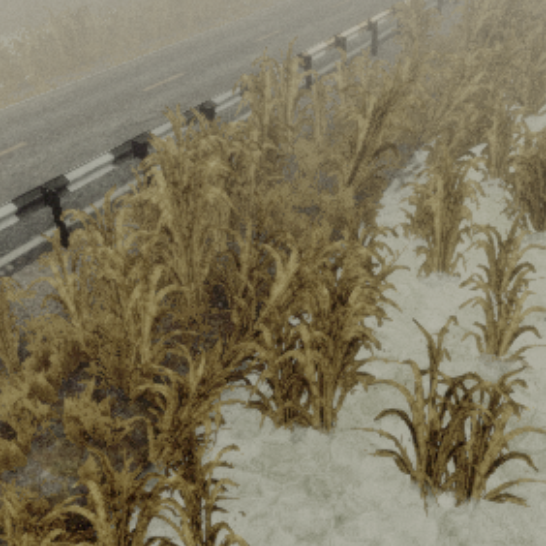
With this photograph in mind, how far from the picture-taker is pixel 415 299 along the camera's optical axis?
8.15 m

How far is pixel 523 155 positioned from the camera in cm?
835

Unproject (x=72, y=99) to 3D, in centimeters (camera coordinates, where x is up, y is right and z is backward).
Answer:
(450, -524, -1542)

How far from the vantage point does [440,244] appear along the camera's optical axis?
7.79 m

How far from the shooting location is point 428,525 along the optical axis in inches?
205

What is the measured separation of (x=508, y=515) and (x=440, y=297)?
3239 millimetres

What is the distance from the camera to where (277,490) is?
5477 mm

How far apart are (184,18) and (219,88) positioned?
43.5ft

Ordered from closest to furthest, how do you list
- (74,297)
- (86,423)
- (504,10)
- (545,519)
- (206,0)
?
1. (86,423)
2. (545,519)
3. (74,297)
4. (504,10)
5. (206,0)

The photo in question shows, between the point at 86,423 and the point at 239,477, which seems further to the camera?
the point at 239,477

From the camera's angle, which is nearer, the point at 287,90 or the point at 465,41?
the point at 287,90

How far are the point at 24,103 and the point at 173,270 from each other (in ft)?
38.2

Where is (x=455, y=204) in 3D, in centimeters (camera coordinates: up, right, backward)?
(78, 198, -740)

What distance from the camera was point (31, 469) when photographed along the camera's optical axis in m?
5.00

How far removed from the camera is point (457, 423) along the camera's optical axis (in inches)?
185

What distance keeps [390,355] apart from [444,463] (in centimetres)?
226

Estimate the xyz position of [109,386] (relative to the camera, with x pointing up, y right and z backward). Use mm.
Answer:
(-1086, -1593, -5768)

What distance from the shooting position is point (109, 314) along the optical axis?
18.7ft

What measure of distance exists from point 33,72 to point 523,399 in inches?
729

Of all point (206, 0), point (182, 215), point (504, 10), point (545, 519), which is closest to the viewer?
point (545, 519)

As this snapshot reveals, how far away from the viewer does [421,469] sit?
5.10 meters

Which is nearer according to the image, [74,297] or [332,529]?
[332,529]

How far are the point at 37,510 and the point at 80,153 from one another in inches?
323
